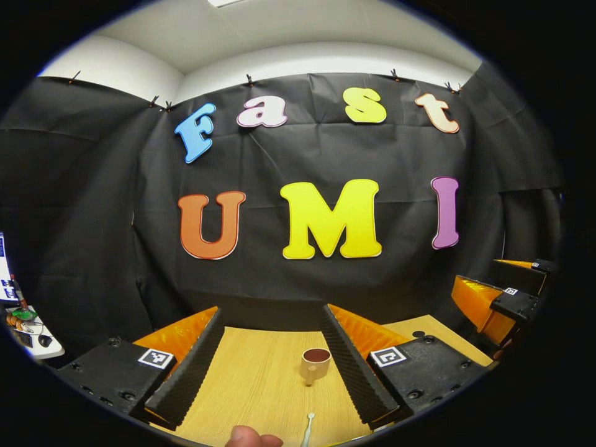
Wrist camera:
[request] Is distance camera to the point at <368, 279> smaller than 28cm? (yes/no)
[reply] no
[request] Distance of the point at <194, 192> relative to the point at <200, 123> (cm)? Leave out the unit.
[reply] 41.8
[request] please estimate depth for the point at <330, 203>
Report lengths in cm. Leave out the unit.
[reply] 66.2
